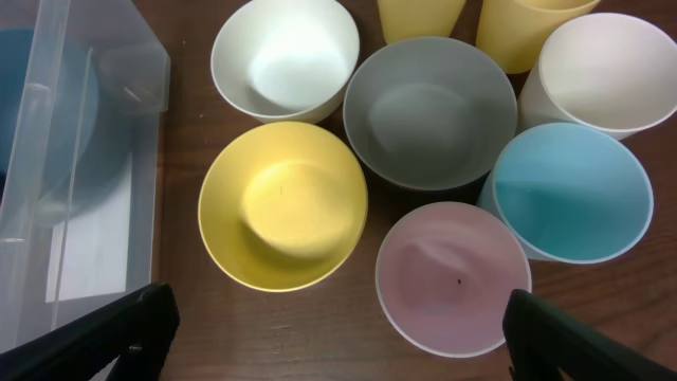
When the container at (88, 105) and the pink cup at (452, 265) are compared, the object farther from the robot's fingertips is the container.
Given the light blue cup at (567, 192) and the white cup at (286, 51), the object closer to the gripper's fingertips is the light blue cup.
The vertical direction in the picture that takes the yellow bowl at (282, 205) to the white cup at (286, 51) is up.
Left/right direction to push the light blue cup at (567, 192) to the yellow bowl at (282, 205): left.
